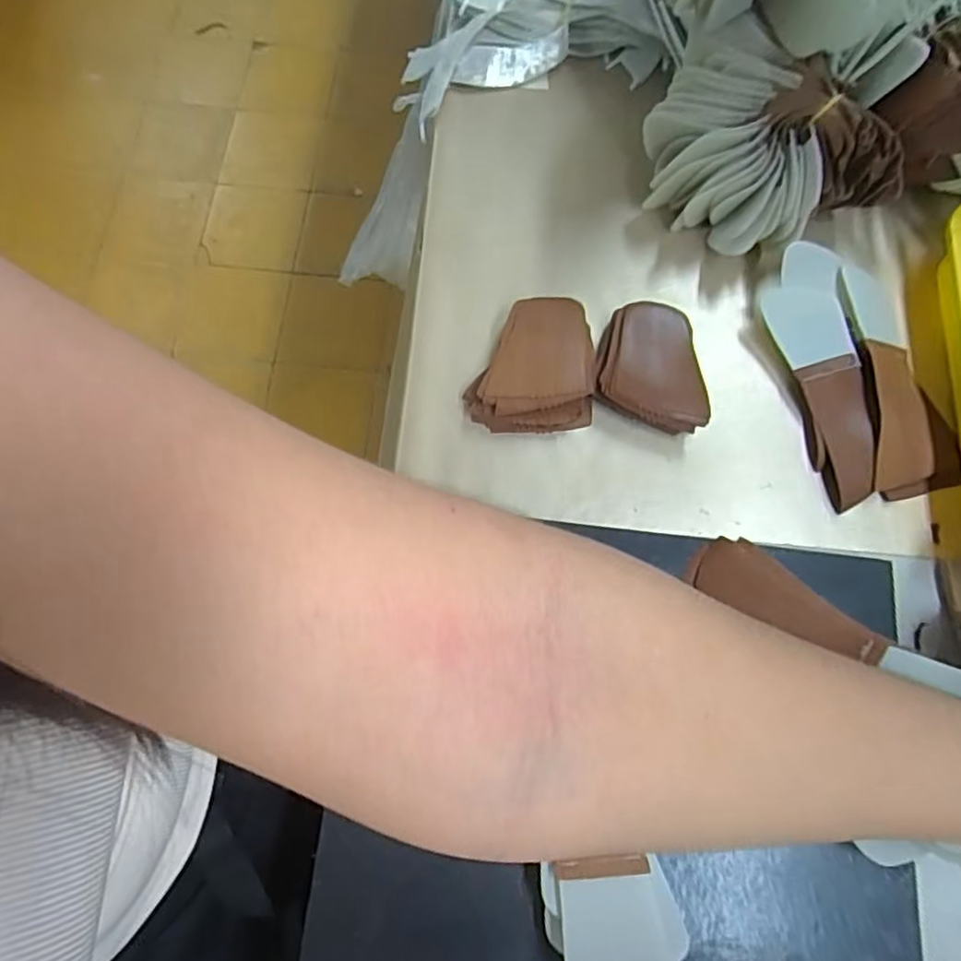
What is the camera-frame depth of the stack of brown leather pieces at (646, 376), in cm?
43.2
